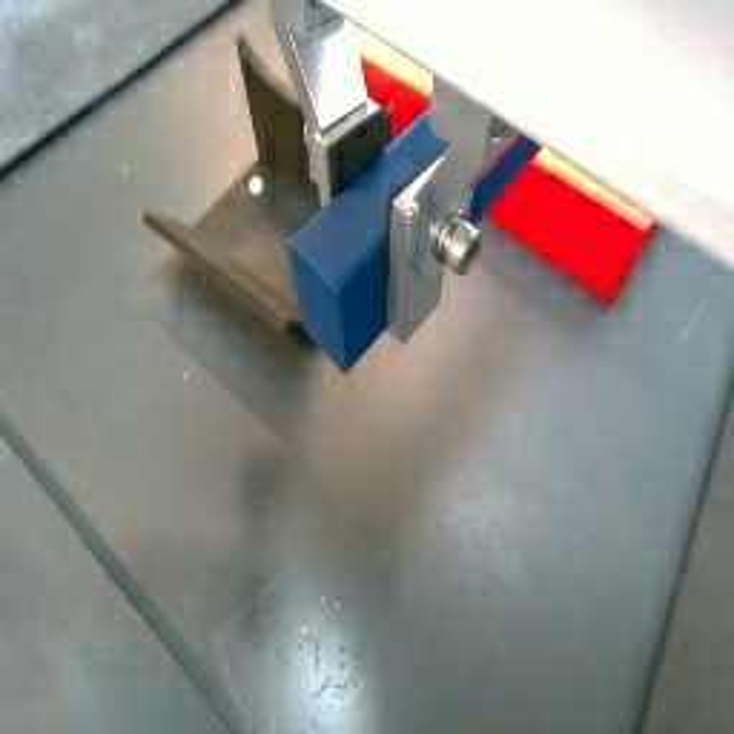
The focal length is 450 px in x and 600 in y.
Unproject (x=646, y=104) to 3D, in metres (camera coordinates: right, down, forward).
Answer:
(0.036, -0.025, 0.055)

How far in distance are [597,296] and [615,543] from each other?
0.119m

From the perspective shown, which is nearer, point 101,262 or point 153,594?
point 153,594

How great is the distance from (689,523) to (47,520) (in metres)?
0.319

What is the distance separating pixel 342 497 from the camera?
0.234 metres

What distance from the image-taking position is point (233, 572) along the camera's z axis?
22.0 cm

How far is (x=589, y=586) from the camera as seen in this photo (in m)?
0.209

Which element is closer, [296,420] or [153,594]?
[153,594]

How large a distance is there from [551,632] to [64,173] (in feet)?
1.376

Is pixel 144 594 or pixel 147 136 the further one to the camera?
pixel 147 136

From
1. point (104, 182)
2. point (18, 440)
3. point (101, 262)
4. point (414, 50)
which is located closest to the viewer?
point (414, 50)

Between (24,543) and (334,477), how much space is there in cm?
14.7

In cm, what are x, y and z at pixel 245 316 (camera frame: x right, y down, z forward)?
(-7.3, -2.4, 28.8)

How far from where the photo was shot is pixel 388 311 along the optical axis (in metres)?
0.139

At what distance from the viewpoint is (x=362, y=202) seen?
13.3 centimetres

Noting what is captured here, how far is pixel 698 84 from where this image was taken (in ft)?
0.174

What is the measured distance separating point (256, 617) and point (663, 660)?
17.9 cm

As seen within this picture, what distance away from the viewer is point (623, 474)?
231 mm

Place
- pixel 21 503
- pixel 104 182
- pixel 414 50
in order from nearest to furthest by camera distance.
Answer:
1. pixel 414 50
2. pixel 21 503
3. pixel 104 182

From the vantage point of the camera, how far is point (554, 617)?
20.4 cm

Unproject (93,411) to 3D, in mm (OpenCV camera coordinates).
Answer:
(-157, 20, 263)

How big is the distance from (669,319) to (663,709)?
0.560ft

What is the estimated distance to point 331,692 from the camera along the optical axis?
7.71 inches
